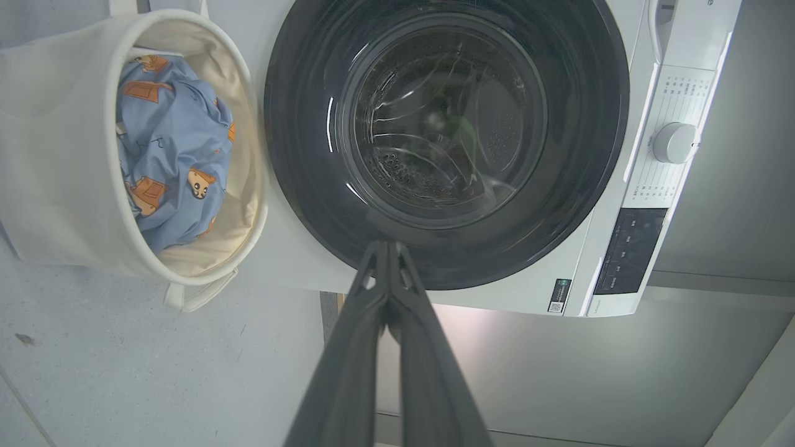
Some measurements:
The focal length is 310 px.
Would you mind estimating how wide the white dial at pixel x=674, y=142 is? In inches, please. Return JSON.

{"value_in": 2.2}

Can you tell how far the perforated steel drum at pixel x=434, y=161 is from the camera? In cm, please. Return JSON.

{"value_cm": 49.4}

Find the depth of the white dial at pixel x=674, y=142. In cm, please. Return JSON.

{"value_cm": 41.7}

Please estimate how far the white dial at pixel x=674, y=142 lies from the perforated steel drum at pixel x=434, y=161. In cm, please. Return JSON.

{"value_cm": 33.7}

